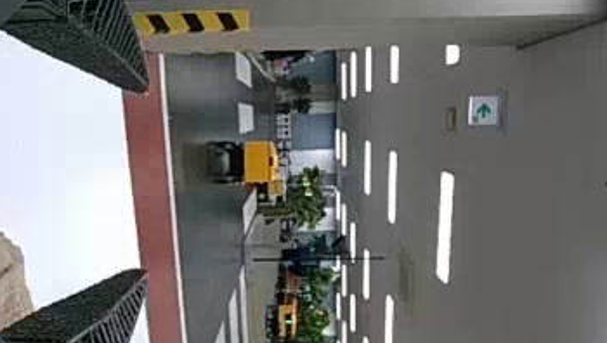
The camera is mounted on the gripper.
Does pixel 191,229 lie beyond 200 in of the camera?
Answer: No.
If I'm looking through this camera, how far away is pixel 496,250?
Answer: 319.4 cm.
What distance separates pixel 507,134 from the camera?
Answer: 300.4 cm.
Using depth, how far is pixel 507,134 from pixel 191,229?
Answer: 293.6 cm.
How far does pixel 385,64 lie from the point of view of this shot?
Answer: 719.8 cm.
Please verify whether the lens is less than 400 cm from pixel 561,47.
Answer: Yes.
